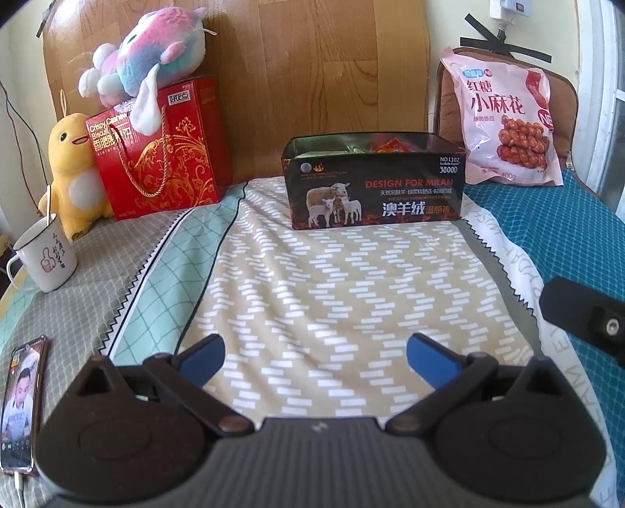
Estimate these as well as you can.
What depth does the camera see the surface at [439, 215] at? -> About 12.5 inches
What depth does the camera see the surface at [293, 54] at? -> About 14.4 inches
What depth does the camera see the surface at [534, 348] at? -> About 6.7 inches
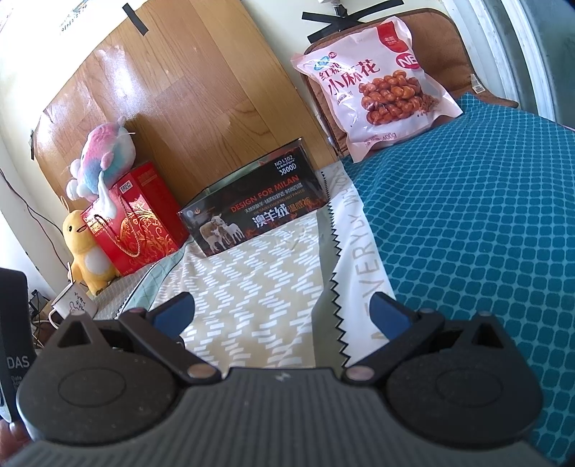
What depth does the camera see the surface at [504, 301] at? -> About 4.5 inches
What depth does the camera see the surface at [314, 46] at? -> About 16.7 inches
What depth does the camera see the surface at [491, 267] at? -> About 5.4 inches
